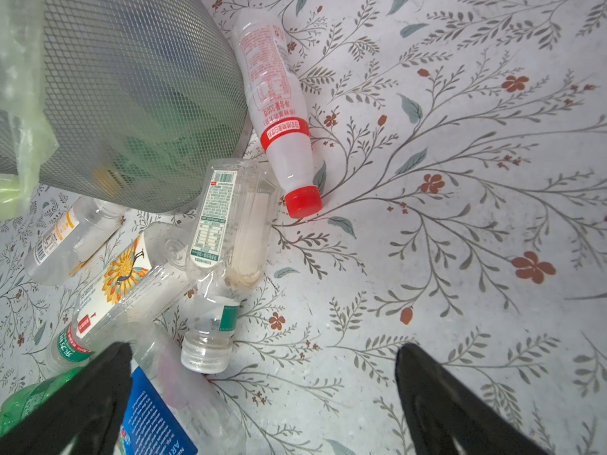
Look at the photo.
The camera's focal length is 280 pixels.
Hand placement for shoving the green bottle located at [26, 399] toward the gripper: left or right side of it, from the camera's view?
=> left
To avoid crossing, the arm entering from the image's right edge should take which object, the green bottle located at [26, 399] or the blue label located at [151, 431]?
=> the blue label
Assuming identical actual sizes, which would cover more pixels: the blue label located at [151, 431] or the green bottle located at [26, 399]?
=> the blue label
